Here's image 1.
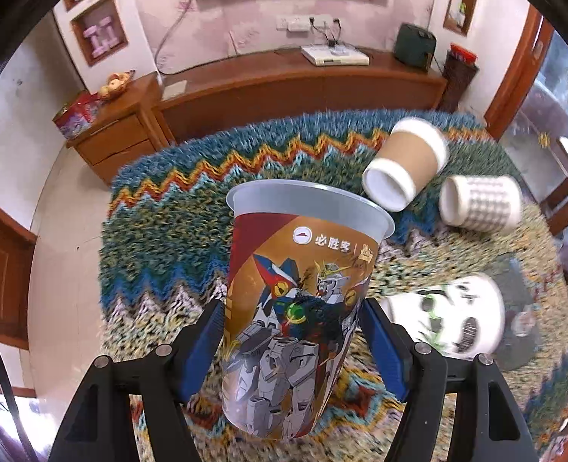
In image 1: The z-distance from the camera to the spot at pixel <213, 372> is 6.4 in.
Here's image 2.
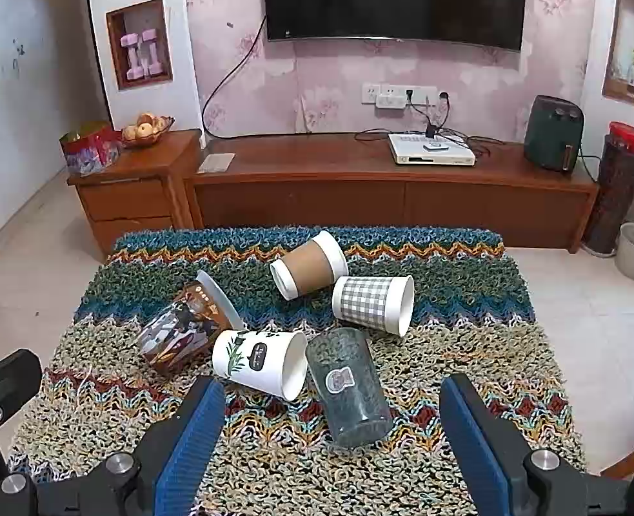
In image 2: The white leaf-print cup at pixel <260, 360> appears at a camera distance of 14.6 in.
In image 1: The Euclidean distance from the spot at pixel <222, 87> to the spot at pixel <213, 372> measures 44.1 in.
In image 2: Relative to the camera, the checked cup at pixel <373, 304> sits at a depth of 17.2 in.
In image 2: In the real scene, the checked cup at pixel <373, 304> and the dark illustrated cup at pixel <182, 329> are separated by 8.4 in, point to point.
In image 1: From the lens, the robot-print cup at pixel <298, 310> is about 3.2 in away.
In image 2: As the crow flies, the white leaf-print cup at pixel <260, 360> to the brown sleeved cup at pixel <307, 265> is 6.1 in.
